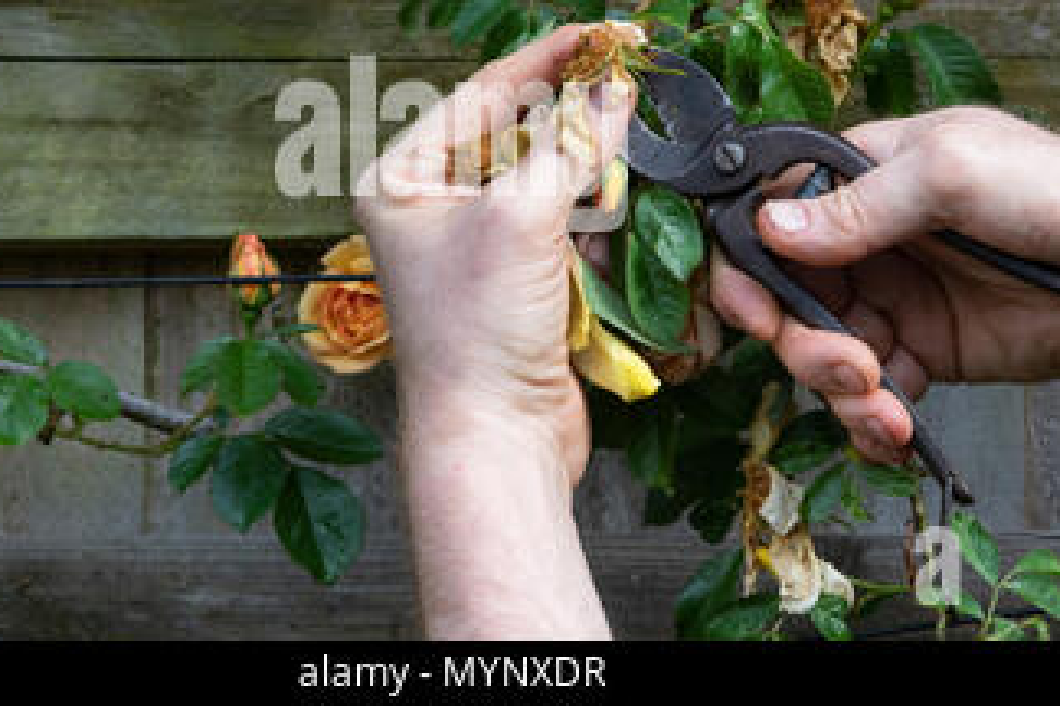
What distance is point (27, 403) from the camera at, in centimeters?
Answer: About 100.0 cm.
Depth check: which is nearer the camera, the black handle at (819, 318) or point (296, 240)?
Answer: The black handle at (819, 318).
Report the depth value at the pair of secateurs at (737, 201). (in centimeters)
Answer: About 93.4 cm.
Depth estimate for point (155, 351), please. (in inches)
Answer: About 45.7 in.
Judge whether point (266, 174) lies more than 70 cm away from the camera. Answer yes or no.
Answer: Yes.
